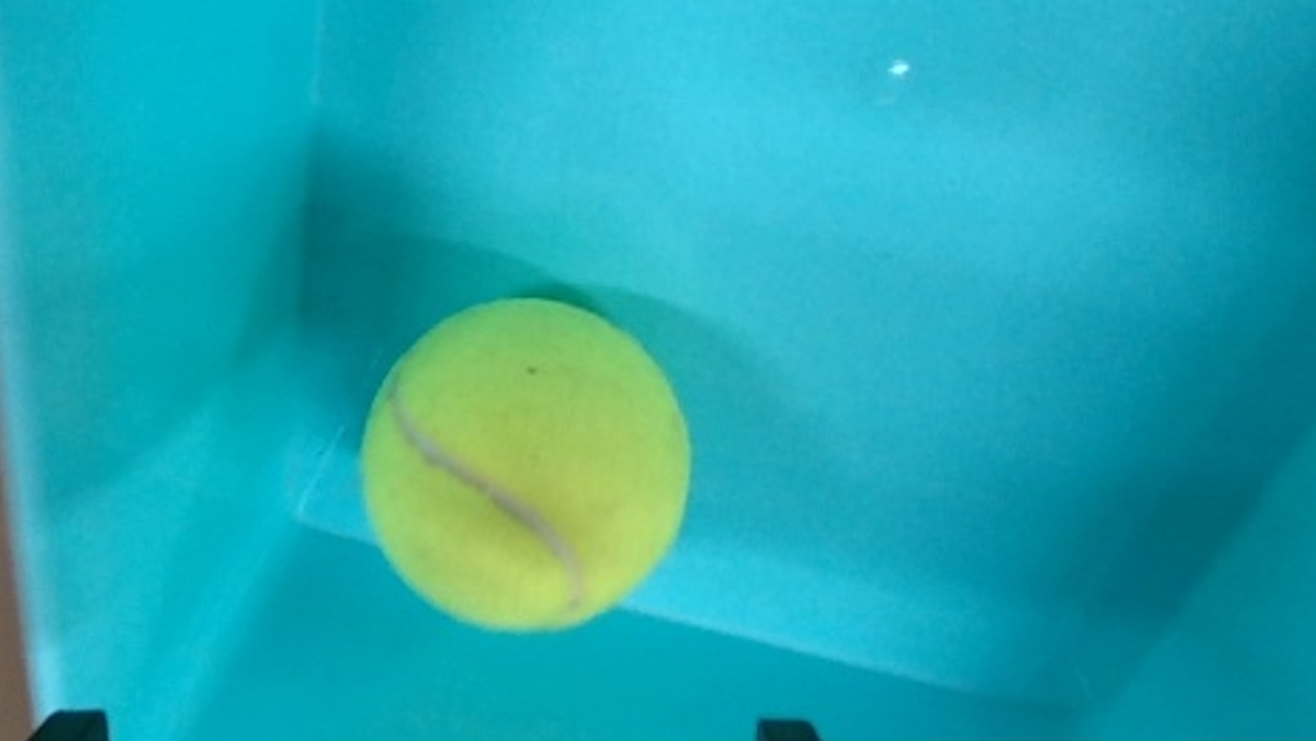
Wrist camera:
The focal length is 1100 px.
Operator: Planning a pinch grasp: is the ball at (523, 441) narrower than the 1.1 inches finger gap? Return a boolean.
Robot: False
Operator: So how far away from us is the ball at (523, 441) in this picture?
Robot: 7.3 inches.
